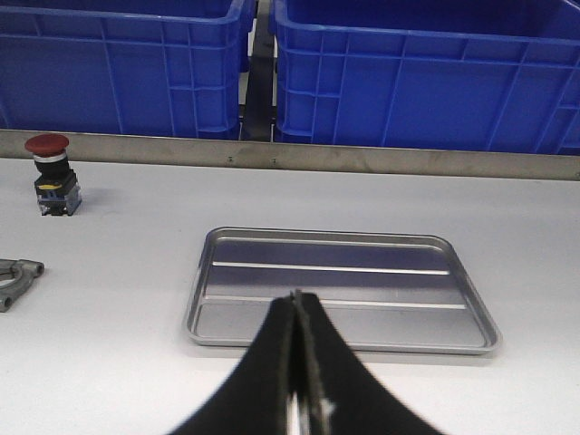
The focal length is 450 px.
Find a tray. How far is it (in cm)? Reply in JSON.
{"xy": [339, 288], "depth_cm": 38.0}
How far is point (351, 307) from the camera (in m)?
0.362
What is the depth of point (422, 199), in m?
0.529
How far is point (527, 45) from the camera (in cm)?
49.0
